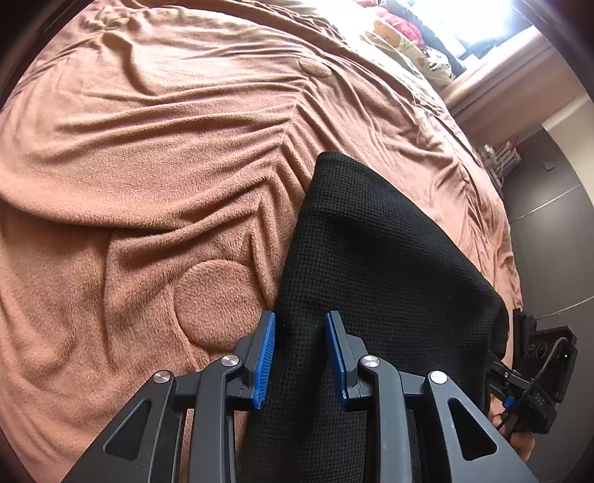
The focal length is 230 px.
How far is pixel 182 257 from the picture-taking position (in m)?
0.110

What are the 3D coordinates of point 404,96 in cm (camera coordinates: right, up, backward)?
(24.6, 37.2, -38.8)

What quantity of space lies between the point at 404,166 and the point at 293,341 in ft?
0.936

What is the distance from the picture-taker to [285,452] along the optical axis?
80 mm

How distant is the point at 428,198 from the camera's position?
0.282m

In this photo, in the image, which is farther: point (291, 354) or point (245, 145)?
point (245, 145)

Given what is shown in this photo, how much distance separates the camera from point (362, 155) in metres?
0.229

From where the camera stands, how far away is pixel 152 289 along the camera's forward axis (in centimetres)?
9.7

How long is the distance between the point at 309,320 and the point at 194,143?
14.0 cm

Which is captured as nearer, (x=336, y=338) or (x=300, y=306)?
(x=336, y=338)

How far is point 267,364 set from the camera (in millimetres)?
85

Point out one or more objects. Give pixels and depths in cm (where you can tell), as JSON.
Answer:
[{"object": "brown fleece blanket", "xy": [149, 149], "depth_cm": 11.9}, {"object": "black knit pants", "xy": [379, 260], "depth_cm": 13.4}, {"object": "dark floor", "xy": [550, 208]}]

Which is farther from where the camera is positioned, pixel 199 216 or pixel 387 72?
pixel 387 72

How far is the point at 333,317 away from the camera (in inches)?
4.13

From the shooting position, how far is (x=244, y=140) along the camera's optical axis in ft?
0.516

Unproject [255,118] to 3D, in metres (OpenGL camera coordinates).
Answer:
(-0.036, 0.119, -0.168)

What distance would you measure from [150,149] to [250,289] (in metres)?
0.117

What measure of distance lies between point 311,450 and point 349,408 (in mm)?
52
